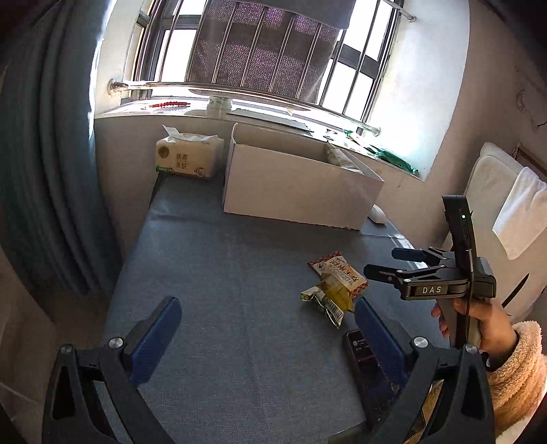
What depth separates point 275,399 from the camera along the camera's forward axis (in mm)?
148

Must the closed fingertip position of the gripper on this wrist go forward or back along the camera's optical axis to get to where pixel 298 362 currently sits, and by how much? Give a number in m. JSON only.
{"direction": "forward", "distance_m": 0.053}

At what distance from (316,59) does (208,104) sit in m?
0.548

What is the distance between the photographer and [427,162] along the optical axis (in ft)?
2.139

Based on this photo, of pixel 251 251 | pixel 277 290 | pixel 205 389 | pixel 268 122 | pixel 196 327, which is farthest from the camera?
pixel 268 122

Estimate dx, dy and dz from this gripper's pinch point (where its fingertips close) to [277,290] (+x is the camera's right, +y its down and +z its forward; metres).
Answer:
(0.009, 0.031, 0.122)

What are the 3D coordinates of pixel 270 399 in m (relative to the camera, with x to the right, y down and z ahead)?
(0.000, 0.146, 0.148)

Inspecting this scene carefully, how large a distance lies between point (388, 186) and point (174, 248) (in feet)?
2.357

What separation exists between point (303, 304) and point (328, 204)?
19.7 cm

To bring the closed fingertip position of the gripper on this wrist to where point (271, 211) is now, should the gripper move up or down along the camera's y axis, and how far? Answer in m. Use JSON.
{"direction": "up", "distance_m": 0.078}

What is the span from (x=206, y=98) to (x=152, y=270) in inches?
36.39

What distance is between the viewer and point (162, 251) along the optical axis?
0.822ft

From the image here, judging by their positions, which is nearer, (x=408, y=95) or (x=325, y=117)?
(x=408, y=95)

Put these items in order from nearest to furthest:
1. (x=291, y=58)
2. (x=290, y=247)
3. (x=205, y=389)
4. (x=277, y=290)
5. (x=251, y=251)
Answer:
1. (x=205, y=389)
2. (x=277, y=290)
3. (x=251, y=251)
4. (x=290, y=247)
5. (x=291, y=58)

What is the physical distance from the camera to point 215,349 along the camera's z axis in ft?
0.574

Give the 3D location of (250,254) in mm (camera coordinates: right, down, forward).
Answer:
(-27, 24, 291)

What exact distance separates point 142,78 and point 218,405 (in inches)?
46.93

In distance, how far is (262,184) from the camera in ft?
1.066

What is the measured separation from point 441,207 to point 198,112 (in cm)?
111.4

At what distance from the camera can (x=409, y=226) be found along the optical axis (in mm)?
821

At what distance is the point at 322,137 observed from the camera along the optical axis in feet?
1.939

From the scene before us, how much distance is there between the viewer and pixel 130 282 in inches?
7.87

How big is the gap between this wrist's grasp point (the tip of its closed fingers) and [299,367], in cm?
11.2

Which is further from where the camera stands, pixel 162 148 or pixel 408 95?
pixel 408 95

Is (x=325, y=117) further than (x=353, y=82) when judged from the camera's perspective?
Yes

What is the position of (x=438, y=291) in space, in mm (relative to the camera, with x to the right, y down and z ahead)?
(167, 54, 155)

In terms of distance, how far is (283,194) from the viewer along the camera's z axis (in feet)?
1.119
